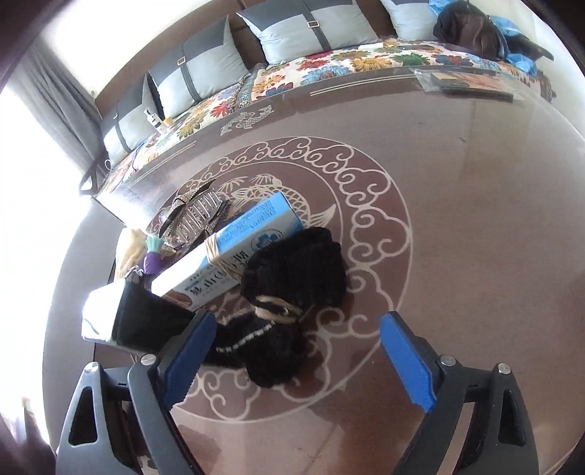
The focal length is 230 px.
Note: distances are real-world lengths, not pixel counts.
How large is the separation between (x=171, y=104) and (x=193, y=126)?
477 millimetres

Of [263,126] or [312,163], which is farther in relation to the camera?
[263,126]

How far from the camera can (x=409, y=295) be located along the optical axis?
13.6 centimetres

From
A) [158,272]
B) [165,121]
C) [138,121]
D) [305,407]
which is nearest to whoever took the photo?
[305,407]

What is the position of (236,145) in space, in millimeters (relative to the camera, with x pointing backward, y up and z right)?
(-317, 164, -93)

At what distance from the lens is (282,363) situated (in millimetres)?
113

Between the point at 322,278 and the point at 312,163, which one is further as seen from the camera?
the point at 312,163

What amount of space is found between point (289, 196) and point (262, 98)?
0.599 meters

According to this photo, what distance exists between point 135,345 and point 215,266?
8.5cm

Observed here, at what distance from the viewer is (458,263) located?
0.131 m

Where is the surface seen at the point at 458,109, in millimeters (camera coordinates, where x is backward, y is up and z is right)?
(-201, 193, 221)

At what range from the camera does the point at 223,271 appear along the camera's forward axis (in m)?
0.169

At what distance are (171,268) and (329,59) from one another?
92.5cm

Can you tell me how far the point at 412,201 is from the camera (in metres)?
0.167

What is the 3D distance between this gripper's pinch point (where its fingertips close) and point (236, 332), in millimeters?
39

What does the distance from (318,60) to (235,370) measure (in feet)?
3.300

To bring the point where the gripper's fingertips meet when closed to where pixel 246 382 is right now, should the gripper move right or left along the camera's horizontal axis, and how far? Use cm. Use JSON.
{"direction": "left", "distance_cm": 3.9}

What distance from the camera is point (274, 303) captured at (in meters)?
0.128

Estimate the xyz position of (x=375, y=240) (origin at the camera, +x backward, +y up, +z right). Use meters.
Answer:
(-0.164, 0.008, 0.060)

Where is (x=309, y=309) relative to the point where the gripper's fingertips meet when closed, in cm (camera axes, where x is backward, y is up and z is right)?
(-2.8, -0.5, 0.9)

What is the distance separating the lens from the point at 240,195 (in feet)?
0.812

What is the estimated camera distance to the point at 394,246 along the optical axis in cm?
15.6

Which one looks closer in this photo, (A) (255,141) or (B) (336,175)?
(B) (336,175)

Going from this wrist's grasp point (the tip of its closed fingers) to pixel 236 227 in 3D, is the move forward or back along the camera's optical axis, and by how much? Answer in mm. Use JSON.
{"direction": "forward", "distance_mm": 30}

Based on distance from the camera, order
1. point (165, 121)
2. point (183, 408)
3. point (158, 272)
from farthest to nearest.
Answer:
point (165, 121), point (158, 272), point (183, 408)

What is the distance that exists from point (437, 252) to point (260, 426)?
18.0 centimetres

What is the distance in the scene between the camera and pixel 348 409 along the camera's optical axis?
0.374 feet
